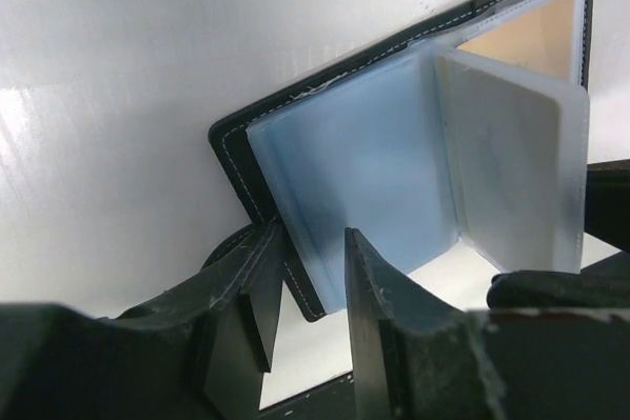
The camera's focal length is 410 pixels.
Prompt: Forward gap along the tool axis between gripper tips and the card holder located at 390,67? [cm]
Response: Around 3.5 cm forward.

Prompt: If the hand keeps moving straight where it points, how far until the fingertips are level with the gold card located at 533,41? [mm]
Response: Something like 61 mm.

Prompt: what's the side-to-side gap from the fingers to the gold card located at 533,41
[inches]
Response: Around 3.3 in to the right.

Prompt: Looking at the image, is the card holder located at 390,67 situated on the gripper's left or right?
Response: Right, that's it.

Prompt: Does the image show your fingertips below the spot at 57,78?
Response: Yes.

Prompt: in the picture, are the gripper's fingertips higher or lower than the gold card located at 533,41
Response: The gripper's fingertips are lower in the picture.

